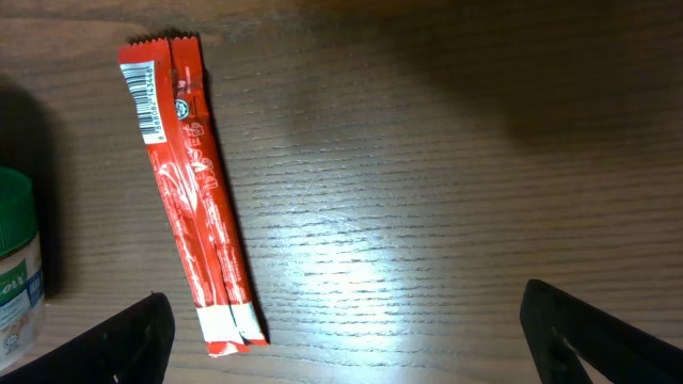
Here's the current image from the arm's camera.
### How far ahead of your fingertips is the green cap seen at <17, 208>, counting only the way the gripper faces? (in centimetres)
Still 6.1 centimetres.

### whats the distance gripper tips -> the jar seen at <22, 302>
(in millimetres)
The jar seen at <22, 302> is 160 millimetres away.

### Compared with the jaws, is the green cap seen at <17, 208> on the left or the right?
I'm going with left.

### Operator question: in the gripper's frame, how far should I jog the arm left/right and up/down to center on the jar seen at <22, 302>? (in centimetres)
It's 14.6 centimetres left and 4.2 centimetres down in the gripper's frame.

